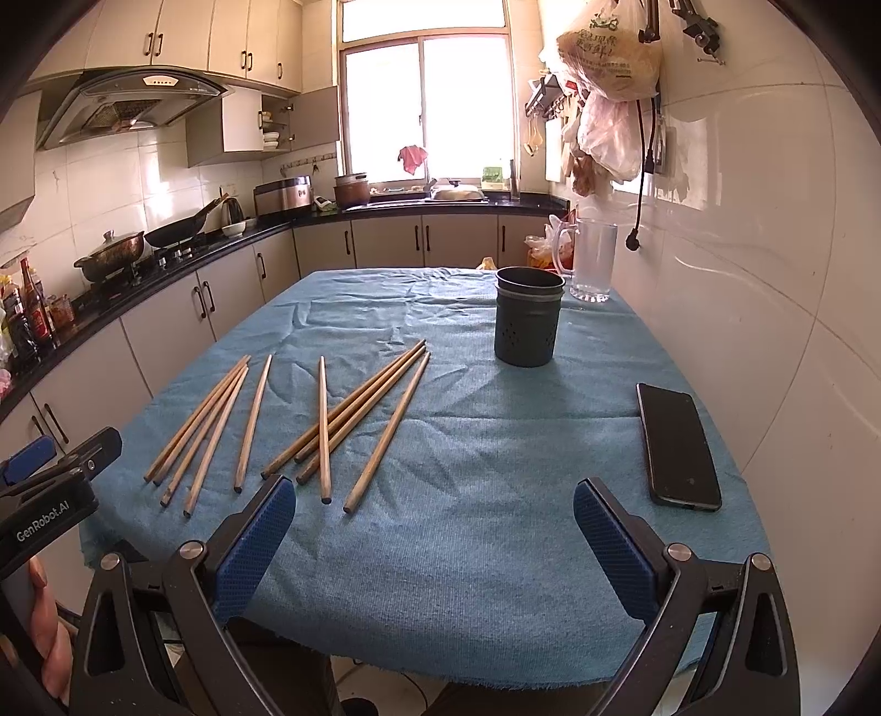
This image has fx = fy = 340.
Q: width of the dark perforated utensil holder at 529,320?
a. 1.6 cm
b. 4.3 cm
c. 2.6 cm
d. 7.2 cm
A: d
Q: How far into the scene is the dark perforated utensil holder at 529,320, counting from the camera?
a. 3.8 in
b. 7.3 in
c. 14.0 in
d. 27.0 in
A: c
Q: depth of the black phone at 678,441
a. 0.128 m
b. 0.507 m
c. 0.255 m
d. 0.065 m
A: c
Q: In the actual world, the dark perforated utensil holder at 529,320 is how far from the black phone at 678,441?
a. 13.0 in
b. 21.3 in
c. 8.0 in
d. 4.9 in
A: c
